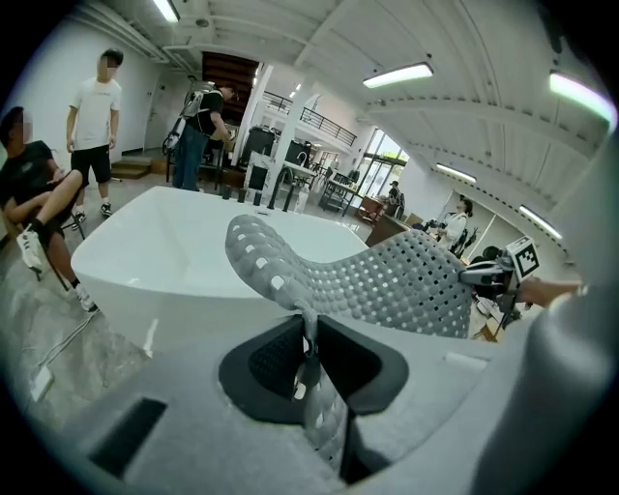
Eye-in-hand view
Prompt: Which is nearer to the camera, would you say: point (428,179) or point (252,136)?
Response: Going with point (252,136).

Prompt: Which is nearer to the camera, would you say: point (419,196) or point (231,180)?
Response: Going with point (231,180).

Prompt: Which is nearer to the camera, would you say: point (408,134) or point (183,174)?
Response: Going with point (183,174).

Prompt: I want to know how far point (291,159) is from the camera. Report lengths in metres. Roughly is fine.
Response: 3.0 m, roughly.

